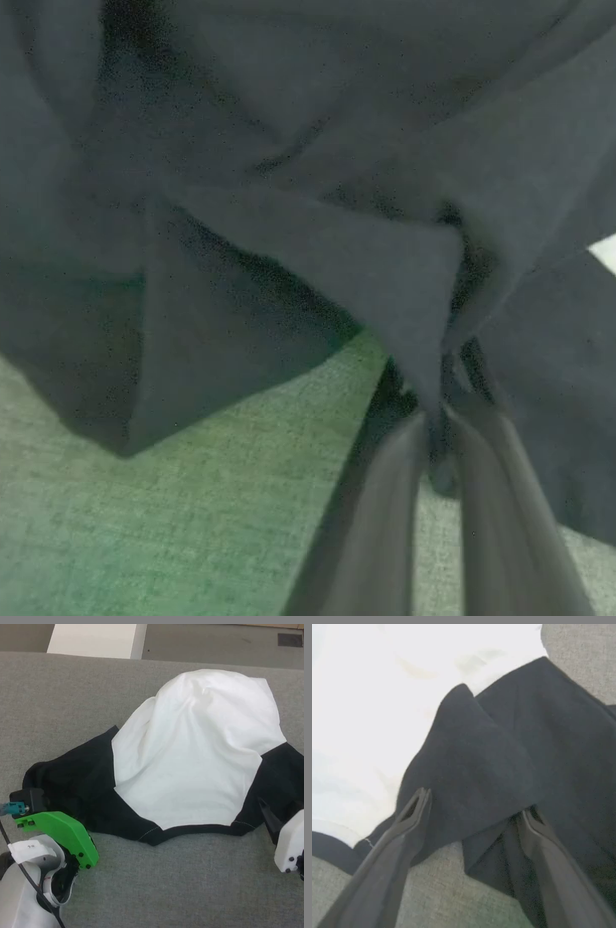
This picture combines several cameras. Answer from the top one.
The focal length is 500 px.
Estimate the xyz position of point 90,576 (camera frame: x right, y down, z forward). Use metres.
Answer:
(-0.041, 0.051, 0.105)

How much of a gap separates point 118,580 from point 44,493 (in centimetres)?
2.2

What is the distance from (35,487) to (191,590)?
3.6cm

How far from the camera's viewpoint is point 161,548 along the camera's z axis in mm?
107

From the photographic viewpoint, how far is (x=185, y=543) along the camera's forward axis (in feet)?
0.35

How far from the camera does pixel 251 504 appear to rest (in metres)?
0.11

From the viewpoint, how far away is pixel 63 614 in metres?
0.10

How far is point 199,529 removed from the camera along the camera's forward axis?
0.11 meters

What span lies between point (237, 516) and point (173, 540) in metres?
0.01

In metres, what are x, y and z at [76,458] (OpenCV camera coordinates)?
(-0.045, 0.030, 0.109)

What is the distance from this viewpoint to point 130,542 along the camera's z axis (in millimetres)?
107

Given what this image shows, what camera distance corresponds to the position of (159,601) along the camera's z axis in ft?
0.34

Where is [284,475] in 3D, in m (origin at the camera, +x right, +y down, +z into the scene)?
(-0.005, 0.035, 0.108)

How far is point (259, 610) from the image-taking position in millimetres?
105

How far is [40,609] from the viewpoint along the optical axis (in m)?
0.10
